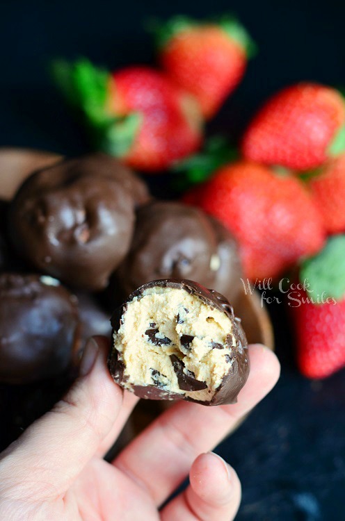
Judging by the image, how wide do you think the bitten chocolate ball at (x=179, y=344) is? I need it in centimetres.
=> 3.4 cm
Determine the length of the green strawberry leaves at (x=189, y=23). I need it in centimetres.
=> 4.2 cm
The bitten chocolate ball at (x=179, y=344) and the green strawberry leaves at (x=189, y=23): which is further from the camera?
=> the green strawberry leaves
How far is the green strawberry leaves at (x=189, y=23) away from the bitten chocolate ball at (x=179, y=344)? I need it in centimetres.
=> 19.1 cm
